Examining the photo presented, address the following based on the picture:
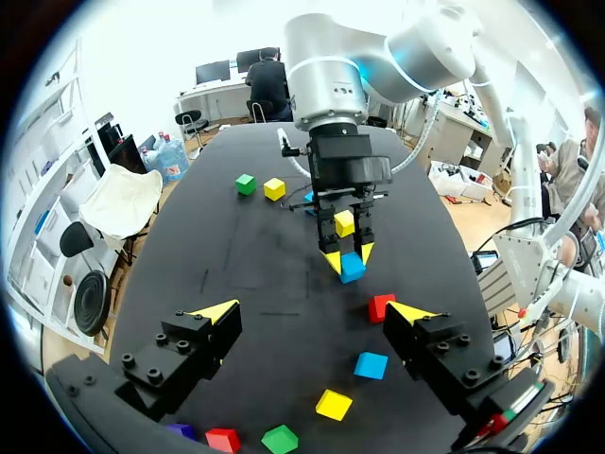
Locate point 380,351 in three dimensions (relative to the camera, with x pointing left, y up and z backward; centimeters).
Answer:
(-9.2, -16.1, -22.1)

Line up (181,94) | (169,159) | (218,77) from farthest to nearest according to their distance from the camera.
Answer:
1. (218,77)
2. (181,94)
3. (169,159)

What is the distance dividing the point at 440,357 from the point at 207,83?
11.144ft

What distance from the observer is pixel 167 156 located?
144.4 centimetres

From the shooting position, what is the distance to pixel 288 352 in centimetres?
22.2

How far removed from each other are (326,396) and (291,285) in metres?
0.165

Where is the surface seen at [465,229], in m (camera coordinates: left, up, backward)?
(-1.371, 0.018, -1.390)

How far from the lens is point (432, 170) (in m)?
1.629

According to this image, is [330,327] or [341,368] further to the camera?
[330,327]

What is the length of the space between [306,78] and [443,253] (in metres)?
0.369

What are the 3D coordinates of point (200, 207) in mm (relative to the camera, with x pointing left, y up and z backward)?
(237, 51, -378)

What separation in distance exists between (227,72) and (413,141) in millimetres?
2865

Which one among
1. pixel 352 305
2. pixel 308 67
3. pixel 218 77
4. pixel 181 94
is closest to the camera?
pixel 308 67

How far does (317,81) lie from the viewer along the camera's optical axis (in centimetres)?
17.7

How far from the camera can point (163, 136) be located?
1.434 m

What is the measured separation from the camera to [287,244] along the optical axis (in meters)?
0.329

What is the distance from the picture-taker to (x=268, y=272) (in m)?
0.294

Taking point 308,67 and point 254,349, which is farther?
point 254,349

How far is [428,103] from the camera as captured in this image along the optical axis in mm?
1479

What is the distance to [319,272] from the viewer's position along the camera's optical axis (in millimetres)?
298

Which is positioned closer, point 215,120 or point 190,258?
point 190,258

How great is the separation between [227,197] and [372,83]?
351 mm

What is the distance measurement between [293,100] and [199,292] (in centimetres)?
30.2
